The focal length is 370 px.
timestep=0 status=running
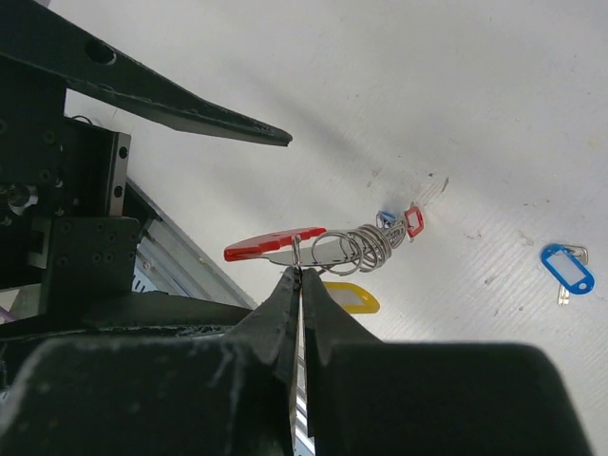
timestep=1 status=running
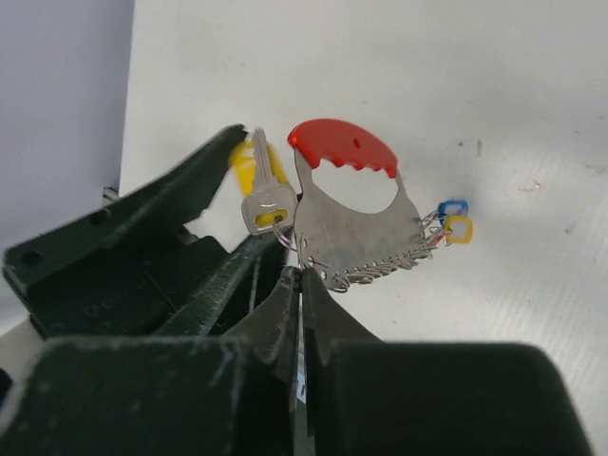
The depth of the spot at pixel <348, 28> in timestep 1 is 0.390 metres.
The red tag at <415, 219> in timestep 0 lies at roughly 0.360 metres from the camera.
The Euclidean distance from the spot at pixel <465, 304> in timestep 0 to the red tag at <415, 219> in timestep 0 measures 0.092 metres.
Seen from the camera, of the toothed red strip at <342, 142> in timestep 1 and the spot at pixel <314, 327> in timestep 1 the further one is the toothed red strip at <342, 142> in timestep 1.
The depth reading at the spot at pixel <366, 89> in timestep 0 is 0.374 metres.
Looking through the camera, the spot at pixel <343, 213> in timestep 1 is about 0.193 metres away.
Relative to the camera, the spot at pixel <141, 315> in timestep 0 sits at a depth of 0.152 metres.
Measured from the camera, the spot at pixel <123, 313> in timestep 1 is 0.179 metres away.
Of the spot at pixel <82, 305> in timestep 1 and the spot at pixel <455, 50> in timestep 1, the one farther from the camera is the spot at pixel <455, 50> in timestep 1.
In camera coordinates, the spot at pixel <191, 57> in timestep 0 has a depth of 0.454 metres.
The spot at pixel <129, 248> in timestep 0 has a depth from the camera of 0.192 metres.
